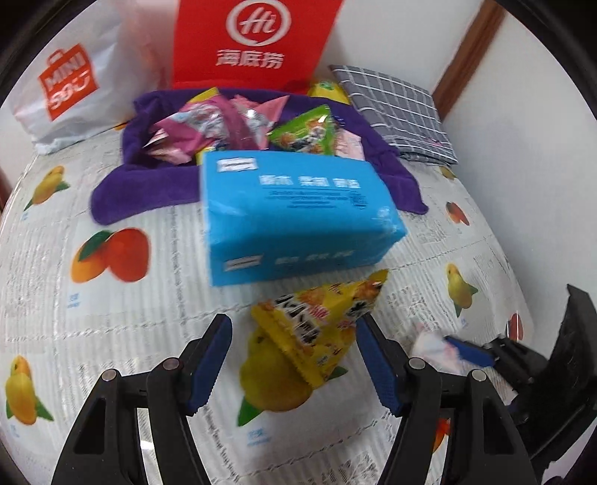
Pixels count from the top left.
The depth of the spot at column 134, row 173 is 14 cm.
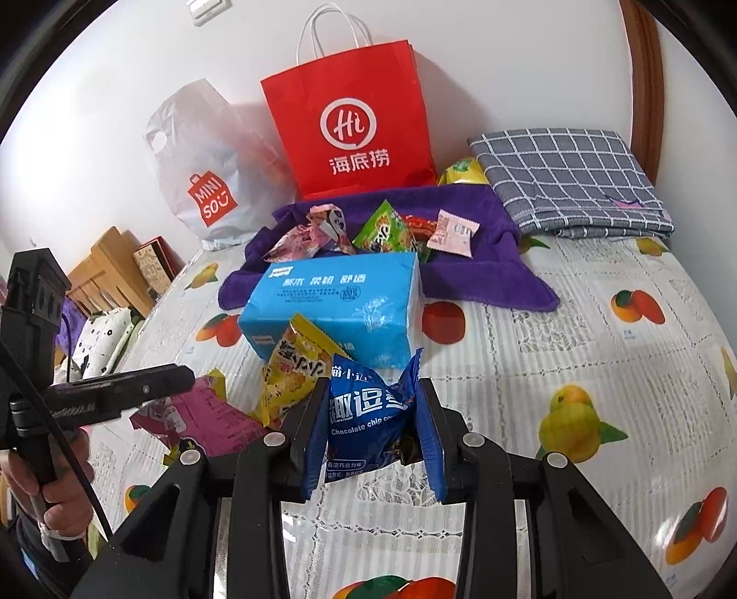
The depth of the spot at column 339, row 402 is 11 cm.
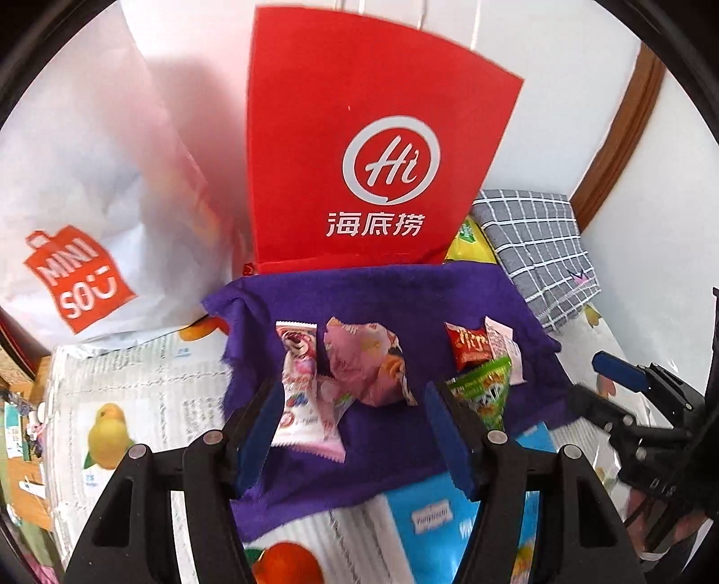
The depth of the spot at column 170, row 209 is 15 cm.
